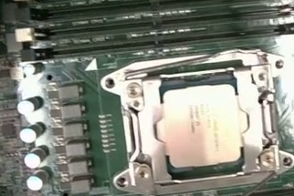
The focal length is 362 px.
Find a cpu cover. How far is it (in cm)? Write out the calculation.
Position in the image: (145, 116)
Edge pixels: (124, 133), (276, 114)
Apparent size = √((276 − 124)² + (133 − 114)²) = 153 px
True size ≈ 8.4 cm
Depth = focal length × true size / apparent size = 362 × 8.4 / 153 = 19.9 cm
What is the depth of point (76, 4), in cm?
19.4
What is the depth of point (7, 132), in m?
0.195
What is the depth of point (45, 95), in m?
0.196
